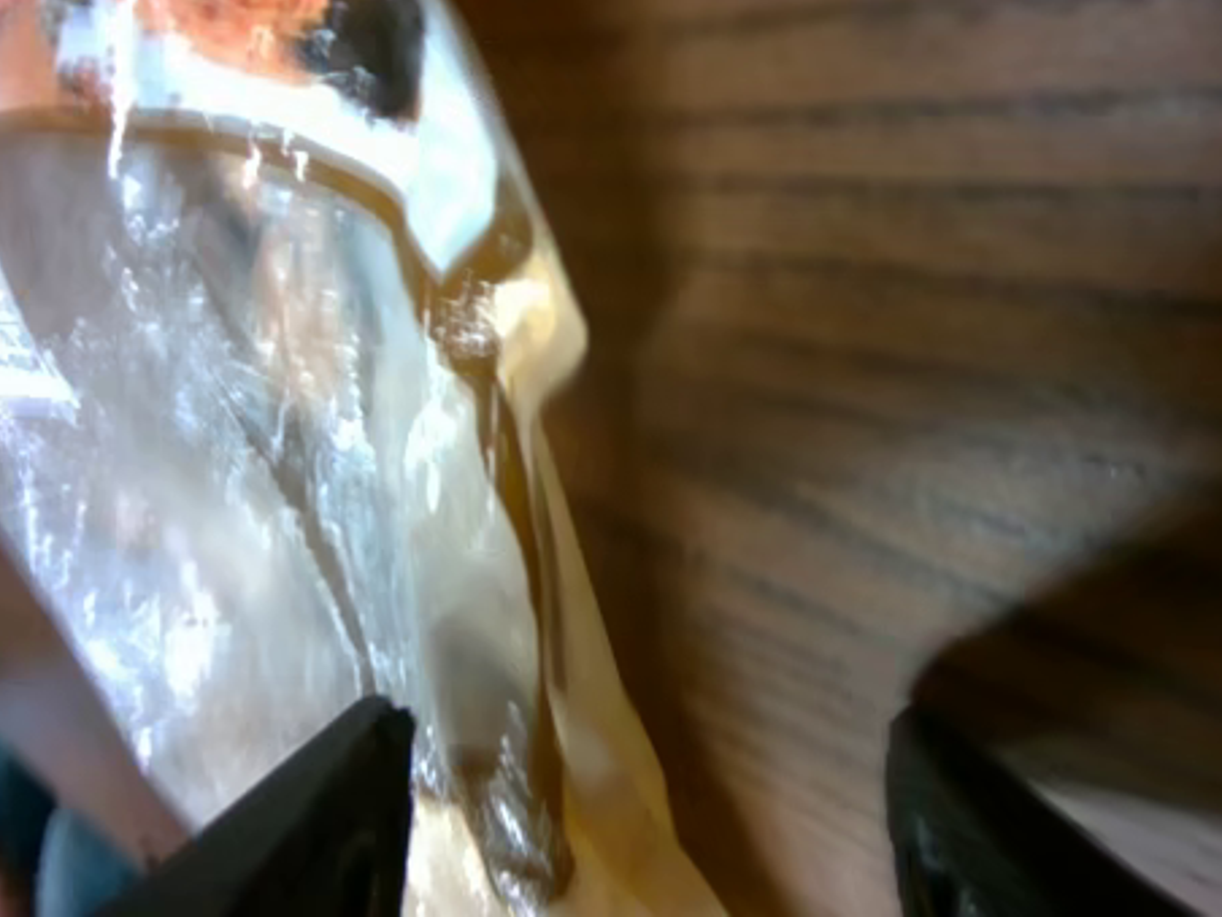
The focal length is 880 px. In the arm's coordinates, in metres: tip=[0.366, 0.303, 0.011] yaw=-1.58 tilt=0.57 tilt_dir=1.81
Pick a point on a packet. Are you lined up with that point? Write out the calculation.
Packet: at (231, 334)
Going straight down, the gripper lands at: (745, 648)
Error right in the image ≈ -0.079 m
Error up in the image ≈ 0.025 m
Image right, in the arm's axes = (cos(yaw), sin(yaw)) = (cos(-1.58), sin(-1.58)) = (-0.009, -1.000)
Image up, in the arm's axes = (-sin(yaw), cos(yaw)) = (1.000, -0.009)
Move = error right × image right + error up × image up = -0.079 × (-0.009, -1.000) + 0.025 × (1.000, -0.009) = (0.026, 0.079) m
New position = tip + move = (0.366, 0.303) + (0.026, 0.079) = (0.392, 0.382) m
Distance to move = √(0.026² + 0.079²) = 0.083 m
Lined up (within 0.02 m)? 0.083 ≥ 0.02, so no
